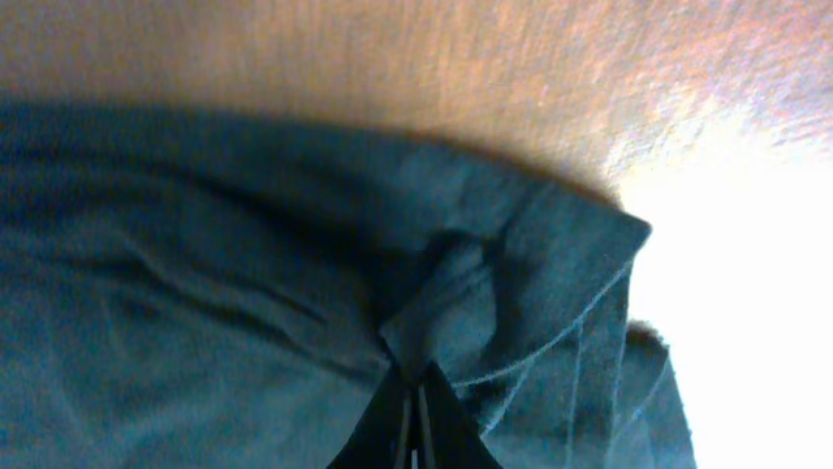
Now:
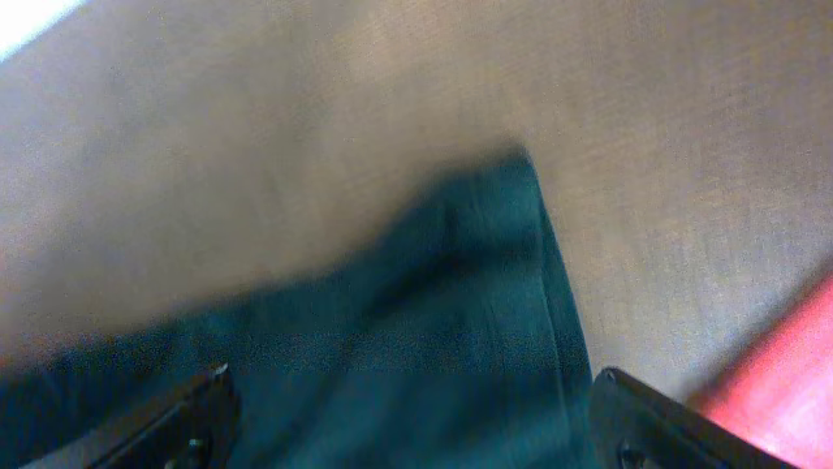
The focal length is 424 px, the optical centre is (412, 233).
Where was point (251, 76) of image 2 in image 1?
out of view
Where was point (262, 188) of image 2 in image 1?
out of view
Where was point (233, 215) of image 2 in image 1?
out of view
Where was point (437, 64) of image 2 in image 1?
out of view
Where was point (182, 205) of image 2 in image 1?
out of view
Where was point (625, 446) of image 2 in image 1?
on the gripper
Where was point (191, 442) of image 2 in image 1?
on the gripper
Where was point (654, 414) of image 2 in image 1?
on the gripper
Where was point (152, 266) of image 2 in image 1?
out of view
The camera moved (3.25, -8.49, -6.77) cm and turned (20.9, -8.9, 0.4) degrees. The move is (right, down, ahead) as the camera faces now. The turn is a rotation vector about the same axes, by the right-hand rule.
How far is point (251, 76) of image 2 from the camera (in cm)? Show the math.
Same point in image 1: out of view, so can't triangulate
Depth ≈ 20.8 cm
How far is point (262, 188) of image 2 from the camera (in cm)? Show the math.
Same point in image 1: out of view, so can't triangulate
Depth ≈ 20.0 cm
